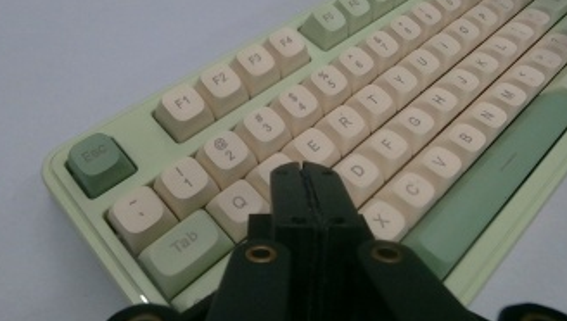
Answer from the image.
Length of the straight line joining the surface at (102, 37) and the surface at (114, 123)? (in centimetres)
~10.3 cm.

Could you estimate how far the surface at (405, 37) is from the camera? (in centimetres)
~18.7 cm.

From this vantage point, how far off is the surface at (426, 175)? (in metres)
~0.147 m.

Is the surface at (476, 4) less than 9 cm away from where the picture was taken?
No.

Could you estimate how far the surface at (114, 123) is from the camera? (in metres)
~0.146 m.

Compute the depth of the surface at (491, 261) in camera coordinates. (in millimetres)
~137 mm.

